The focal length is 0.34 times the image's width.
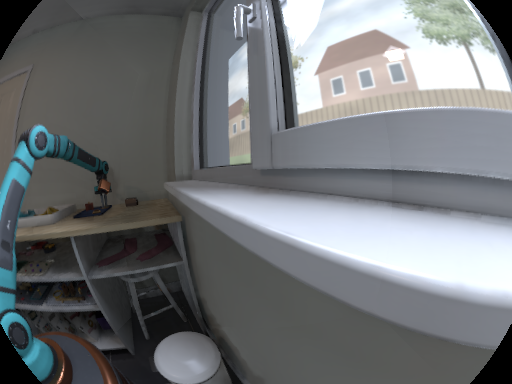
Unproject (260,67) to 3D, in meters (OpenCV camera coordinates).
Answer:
(0.009, -0.243, 0.278)

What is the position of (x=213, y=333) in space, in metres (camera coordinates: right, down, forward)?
(-0.233, 0.777, 0.709)

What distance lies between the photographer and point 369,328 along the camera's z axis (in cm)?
9.8

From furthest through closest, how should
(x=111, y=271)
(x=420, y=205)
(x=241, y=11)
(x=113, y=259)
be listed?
(x=113, y=259) > (x=111, y=271) > (x=241, y=11) > (x=420, y=205)

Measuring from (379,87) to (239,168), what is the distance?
1888mm

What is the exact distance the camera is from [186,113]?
0.78 meters

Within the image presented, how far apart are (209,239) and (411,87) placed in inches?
80.94

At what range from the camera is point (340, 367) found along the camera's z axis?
11.4 centimetres

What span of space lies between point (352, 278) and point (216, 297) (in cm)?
52.9

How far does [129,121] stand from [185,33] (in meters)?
0.70

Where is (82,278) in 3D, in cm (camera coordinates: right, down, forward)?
(-75.1, 37.4, 40.8)

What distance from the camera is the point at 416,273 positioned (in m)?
0.04

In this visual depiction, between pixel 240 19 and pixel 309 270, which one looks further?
pixel 240 19

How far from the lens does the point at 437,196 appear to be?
10.7cm

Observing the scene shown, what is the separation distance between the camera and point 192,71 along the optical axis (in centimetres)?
75.1

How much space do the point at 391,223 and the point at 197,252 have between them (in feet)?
1.95

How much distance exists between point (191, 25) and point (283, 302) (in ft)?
4.46

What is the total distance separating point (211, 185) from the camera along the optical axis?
45.9 cm

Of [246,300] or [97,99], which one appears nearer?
[246,300]

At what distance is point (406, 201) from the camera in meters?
0.14

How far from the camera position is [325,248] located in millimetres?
78

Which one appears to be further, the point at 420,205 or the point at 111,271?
the point at 111,271

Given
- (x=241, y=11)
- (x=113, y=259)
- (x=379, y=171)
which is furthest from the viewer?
(x=113, y=259)
